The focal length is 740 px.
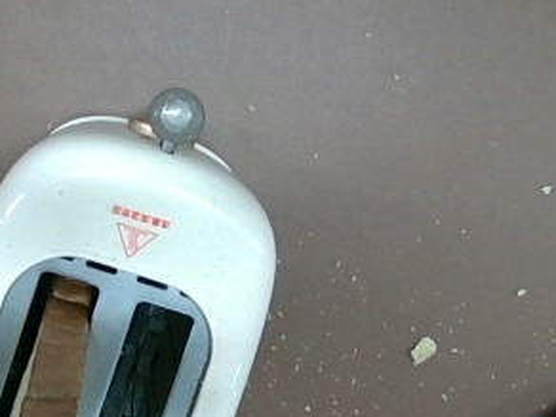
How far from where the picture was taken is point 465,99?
1.585ft

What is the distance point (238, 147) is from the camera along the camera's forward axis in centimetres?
45.9

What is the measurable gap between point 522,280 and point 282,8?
0.236 metres

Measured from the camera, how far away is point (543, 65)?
490 mm

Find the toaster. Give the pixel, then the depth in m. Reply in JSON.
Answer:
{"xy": [206, 244], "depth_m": 0.299}

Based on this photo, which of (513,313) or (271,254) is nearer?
(271,254)

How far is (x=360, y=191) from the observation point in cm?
47.9

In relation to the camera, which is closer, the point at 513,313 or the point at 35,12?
the point at 35,12

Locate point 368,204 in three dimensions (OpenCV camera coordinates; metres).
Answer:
(0.056, -0.003, 0.481)

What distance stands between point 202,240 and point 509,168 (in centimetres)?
26.8

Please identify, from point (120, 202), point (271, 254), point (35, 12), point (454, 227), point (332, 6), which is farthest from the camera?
point (454, 227)

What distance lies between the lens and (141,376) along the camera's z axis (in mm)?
317

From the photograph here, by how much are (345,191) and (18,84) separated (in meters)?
0.214

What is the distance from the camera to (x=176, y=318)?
0.317 metres

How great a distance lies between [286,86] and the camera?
45.9 centimetres

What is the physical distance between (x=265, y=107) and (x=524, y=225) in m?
0.186

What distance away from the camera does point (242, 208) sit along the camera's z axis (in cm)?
30.8

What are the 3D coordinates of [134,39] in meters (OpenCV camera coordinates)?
(-0.087, -0.103, 0.436)
